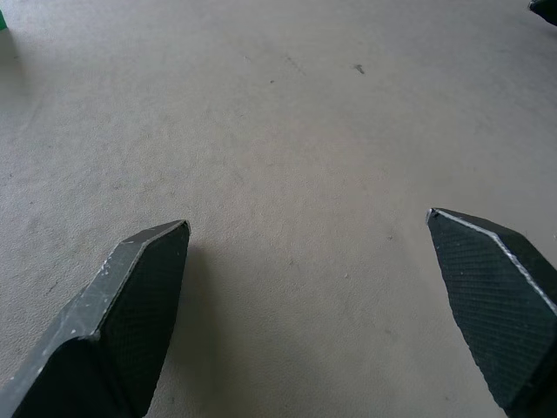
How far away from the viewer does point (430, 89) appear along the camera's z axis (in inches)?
7.21

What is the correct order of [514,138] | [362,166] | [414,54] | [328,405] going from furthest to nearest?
[414,54] → [514,138] → [362,166] → [328,405]

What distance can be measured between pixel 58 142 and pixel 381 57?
0.171 metres

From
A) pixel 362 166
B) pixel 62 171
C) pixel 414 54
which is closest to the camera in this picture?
pixel 62 171

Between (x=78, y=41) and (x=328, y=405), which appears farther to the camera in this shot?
(x=78, y=41)

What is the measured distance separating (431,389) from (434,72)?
173 millimetres

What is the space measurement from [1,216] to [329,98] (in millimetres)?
136

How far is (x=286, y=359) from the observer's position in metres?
0.090

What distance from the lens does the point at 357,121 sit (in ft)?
0.511

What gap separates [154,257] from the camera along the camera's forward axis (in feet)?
0.246

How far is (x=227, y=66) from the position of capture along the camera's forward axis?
0.545ft

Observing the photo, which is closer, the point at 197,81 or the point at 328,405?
the point at 328,405

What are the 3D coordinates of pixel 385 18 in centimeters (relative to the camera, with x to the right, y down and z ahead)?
(7.3, -13.1, 23.2)

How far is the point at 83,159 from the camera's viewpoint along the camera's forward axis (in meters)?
0.118

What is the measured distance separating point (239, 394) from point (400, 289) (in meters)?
0.056

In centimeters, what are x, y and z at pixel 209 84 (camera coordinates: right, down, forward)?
(-3.1, -5.7, 15.5)

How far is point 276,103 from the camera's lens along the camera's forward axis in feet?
0.507

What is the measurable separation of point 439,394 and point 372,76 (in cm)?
15.4

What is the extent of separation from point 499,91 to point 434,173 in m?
0.099

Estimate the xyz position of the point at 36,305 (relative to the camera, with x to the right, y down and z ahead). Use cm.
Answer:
(-6.2, 2.4, 8.7)

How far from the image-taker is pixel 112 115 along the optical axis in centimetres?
13.3

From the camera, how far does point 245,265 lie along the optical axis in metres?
0.105

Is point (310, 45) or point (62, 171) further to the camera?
point (310, 45)
